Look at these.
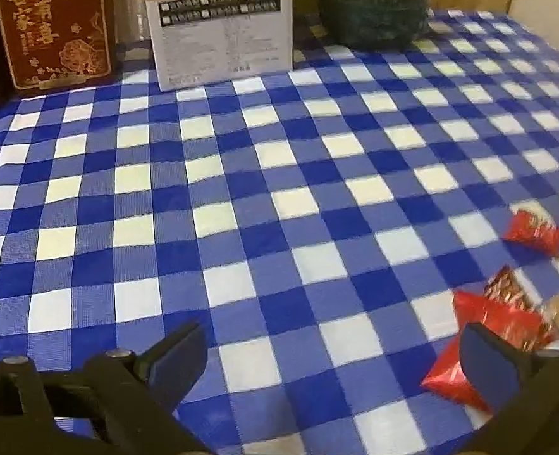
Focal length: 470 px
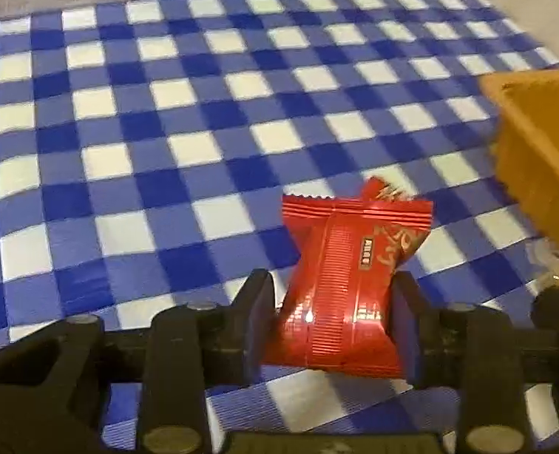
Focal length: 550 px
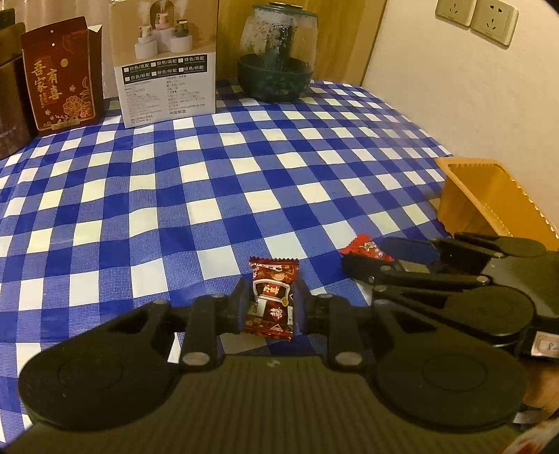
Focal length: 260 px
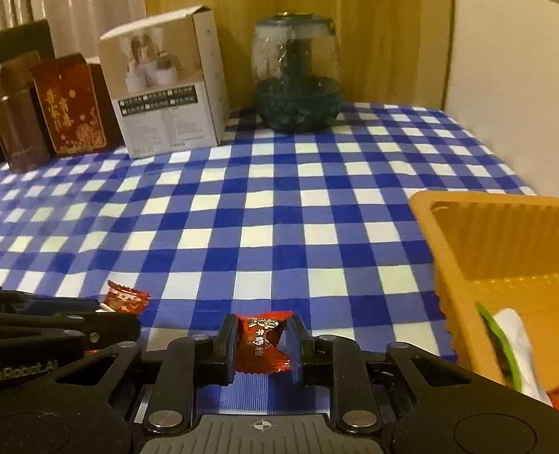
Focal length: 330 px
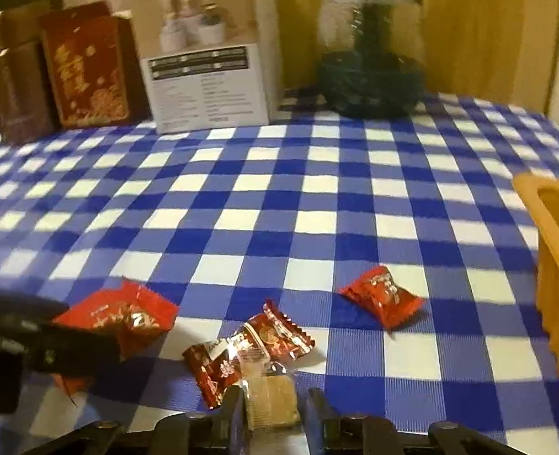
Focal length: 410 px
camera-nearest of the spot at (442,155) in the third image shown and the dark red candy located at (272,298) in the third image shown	dark red candy located at (272,298) in the third image shown
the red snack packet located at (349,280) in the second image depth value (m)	0.15
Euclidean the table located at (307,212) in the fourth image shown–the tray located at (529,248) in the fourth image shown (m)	0.20
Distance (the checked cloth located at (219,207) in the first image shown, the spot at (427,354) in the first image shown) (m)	0.16
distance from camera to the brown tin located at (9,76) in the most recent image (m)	0.43
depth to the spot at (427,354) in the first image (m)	0.23
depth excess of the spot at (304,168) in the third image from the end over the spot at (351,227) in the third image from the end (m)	0.05
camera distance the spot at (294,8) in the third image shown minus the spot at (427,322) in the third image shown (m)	0.22
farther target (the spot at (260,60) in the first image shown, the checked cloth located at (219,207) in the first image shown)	spot at (260,60) in the first image shown
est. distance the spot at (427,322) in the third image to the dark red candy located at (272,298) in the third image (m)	0.09
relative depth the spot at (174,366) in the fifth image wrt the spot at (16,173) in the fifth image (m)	-0.22
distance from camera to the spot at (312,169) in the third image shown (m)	0.28
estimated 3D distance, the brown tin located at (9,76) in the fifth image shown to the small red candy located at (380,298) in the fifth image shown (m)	0.52
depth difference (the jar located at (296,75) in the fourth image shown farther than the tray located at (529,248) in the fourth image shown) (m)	0.18
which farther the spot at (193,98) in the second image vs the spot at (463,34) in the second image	spot at (463,34) in the second image
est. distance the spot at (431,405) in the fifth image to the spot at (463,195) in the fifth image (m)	0.20
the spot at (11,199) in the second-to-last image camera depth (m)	0.37
